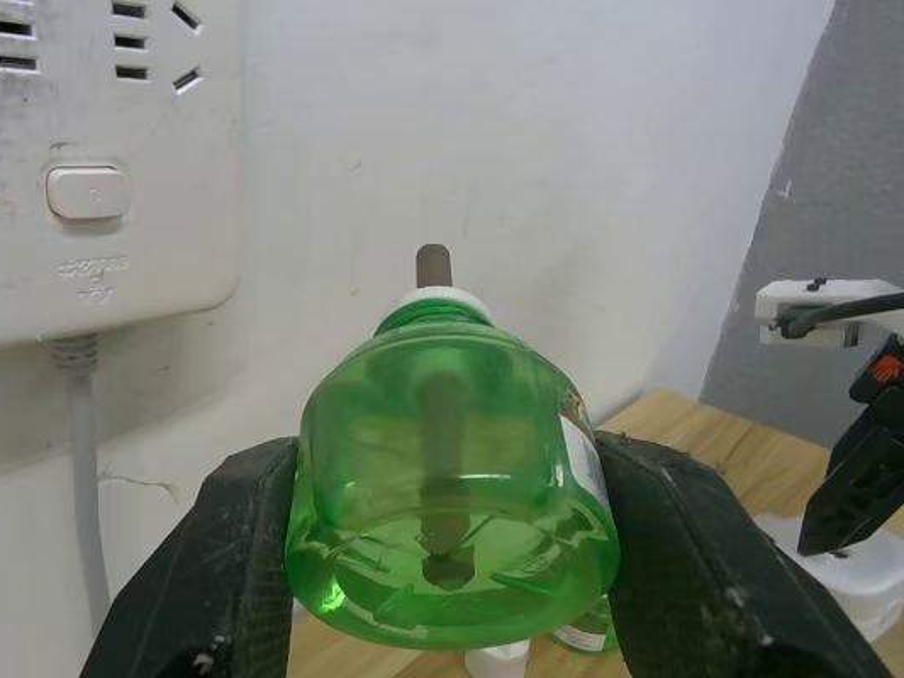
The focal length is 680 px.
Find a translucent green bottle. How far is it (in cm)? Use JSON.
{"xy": [450, 494], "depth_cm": 7.6}
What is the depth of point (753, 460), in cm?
51.7
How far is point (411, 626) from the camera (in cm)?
8.9
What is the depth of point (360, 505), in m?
0.079
